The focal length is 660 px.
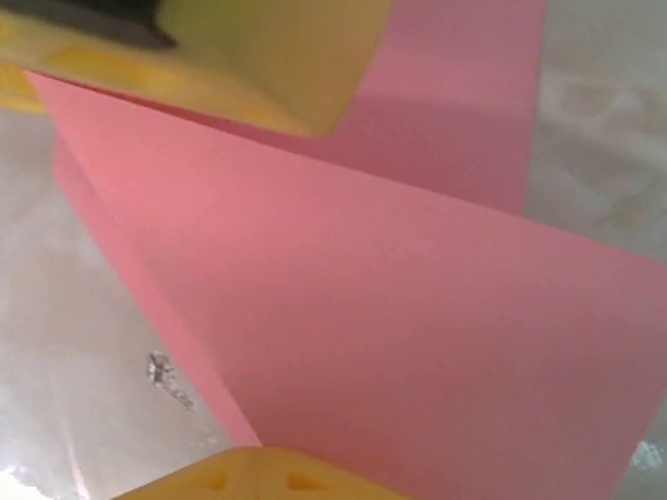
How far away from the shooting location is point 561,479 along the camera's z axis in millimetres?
132

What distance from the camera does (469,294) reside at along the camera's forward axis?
0.135m

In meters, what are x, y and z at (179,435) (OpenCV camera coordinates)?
(-0.032, 0.038, 0.134)

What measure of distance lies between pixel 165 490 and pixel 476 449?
0.244ft

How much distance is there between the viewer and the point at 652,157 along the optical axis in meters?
0.138

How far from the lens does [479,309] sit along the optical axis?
13.5 centimetres

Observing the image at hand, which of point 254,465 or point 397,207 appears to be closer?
point 254,465

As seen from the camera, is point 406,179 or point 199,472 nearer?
point 199,472

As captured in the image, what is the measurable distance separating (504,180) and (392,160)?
2.3 cm

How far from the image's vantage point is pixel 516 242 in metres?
0.136

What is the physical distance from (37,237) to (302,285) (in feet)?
0.190

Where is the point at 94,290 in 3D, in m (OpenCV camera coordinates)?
(-0.051, 0.009, 0.135)

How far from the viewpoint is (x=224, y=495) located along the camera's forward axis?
7.5cm

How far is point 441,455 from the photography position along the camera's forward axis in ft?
0.433

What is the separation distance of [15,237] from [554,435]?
0.385ft

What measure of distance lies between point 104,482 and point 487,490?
77 millimetres

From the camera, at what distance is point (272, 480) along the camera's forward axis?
0.080 metres

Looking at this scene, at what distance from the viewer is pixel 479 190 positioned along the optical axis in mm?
137

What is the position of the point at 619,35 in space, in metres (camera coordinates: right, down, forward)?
(0.058, -0.044, 0.139)
